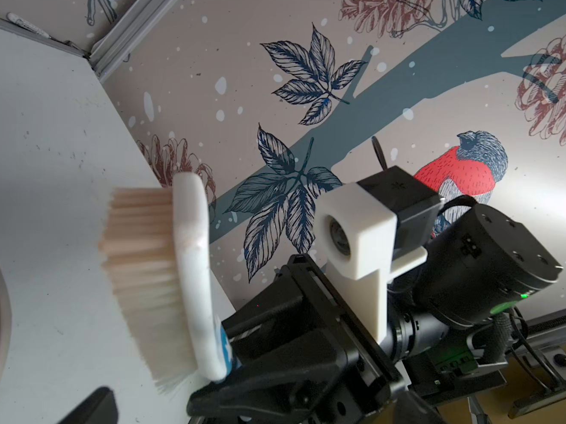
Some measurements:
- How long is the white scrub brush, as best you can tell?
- Roughly 7.3 centimetres.
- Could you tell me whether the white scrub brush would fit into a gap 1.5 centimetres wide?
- Nope.
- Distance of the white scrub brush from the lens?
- Roughly 8.1 centimetres.
